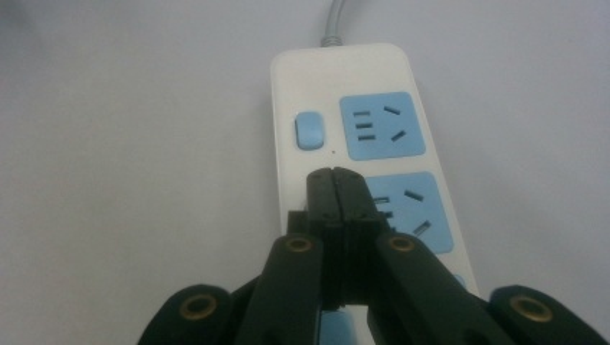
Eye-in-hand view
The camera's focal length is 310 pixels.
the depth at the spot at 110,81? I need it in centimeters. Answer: About 19.0cm.
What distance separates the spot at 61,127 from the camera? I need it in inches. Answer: About 7.0in.
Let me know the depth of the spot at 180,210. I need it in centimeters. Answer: About 15.8cm.
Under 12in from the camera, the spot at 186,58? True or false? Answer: True.
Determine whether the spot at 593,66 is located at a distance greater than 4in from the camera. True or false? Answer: True.
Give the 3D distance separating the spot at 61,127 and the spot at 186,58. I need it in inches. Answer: About 3.2in.
